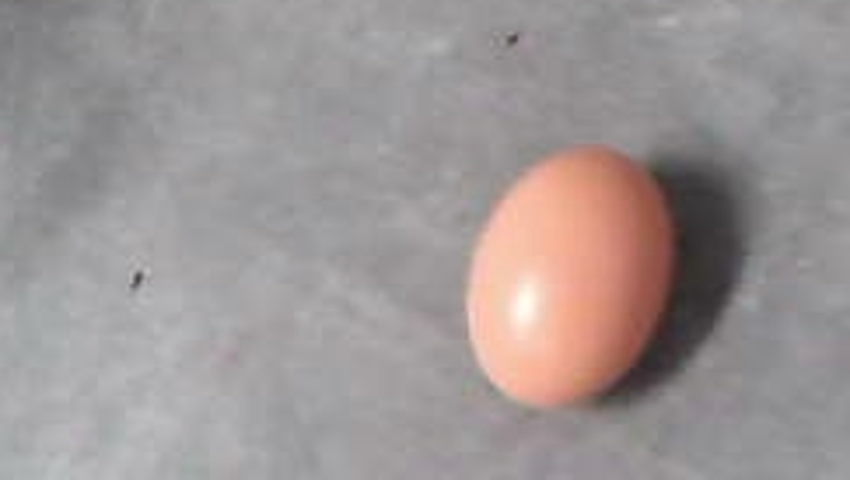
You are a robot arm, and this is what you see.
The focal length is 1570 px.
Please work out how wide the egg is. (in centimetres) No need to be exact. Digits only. 4
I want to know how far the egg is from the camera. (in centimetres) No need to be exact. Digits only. 33
